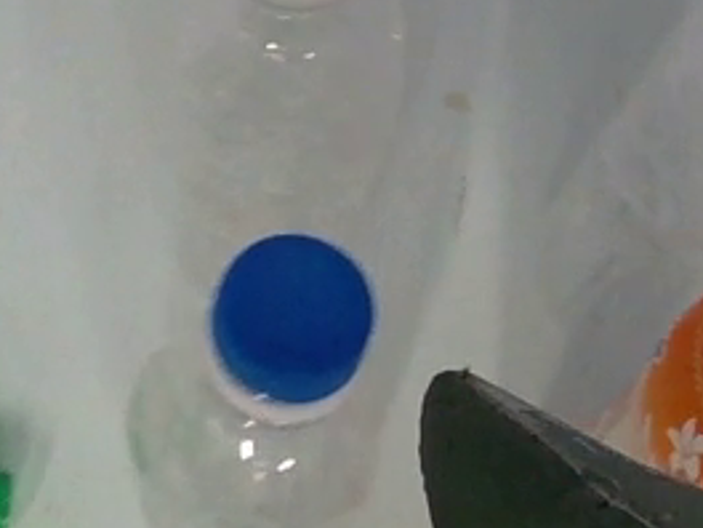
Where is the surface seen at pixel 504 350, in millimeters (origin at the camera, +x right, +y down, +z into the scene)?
(52, 32, 445)

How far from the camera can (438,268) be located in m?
0.454

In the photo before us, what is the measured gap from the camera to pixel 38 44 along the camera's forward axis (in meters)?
0.468

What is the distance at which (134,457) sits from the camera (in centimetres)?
40.7

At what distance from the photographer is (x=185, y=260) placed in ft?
1.444

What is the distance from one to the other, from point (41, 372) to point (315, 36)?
19.7 centimetres

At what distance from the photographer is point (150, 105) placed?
1.523 feet

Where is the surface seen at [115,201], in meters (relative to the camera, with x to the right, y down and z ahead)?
(-0.093, -0.025, 0.445)

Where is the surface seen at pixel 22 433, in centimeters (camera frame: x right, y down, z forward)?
(-11.9, 6.2, 40.4)

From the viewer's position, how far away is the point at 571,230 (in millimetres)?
469

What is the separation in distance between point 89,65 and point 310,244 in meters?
0.281

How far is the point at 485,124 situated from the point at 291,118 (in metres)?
0.192

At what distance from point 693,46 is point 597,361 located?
0.156m

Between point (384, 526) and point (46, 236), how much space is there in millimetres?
165

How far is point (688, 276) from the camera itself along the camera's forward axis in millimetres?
383

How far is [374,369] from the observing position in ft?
1.424

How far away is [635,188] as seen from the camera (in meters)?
0.361

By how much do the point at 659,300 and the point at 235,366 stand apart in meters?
0.283
